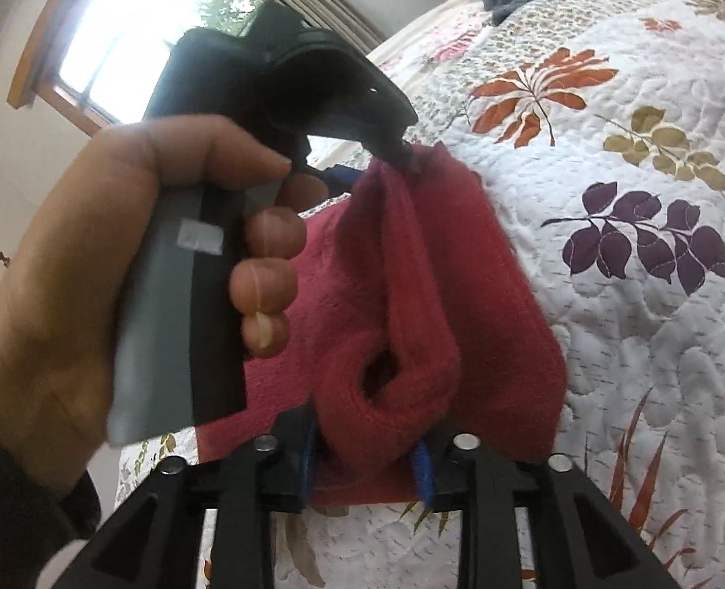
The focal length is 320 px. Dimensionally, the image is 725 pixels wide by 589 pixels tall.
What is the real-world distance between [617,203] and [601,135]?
7.5 cm

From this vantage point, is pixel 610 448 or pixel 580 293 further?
pixel 580 293

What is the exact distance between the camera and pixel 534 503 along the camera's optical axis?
6.2 cm

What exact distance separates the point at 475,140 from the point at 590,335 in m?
0.236

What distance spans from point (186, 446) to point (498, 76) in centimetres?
60.5

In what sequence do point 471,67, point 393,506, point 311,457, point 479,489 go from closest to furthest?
point 479,489, point 311,457, point 393,506, point 471,67

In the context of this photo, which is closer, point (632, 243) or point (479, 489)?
point (479, 489)

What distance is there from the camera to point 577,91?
190 millimetres

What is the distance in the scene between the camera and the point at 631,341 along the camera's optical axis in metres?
0.104

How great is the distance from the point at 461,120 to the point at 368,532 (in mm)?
401

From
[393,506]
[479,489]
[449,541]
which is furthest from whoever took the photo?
[393,506]

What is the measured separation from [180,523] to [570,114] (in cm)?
33.2

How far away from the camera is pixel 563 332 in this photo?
0.129m

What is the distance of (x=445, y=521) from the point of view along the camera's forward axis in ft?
0.396

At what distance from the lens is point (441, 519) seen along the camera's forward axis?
0.404 ft

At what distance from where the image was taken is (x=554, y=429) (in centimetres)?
10.5

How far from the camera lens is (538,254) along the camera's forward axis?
16.7cm

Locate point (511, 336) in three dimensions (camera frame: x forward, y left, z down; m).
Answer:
(0.133, -0.068, 0.019)

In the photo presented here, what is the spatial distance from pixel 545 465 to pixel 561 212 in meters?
0.158

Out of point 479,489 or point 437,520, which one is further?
point 437,520

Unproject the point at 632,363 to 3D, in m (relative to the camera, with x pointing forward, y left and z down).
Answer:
(0.099, -0.119, 0.029)

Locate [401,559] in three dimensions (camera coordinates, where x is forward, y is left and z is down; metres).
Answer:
(0.121, -0.020, 0.137)

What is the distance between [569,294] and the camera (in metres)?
0.139
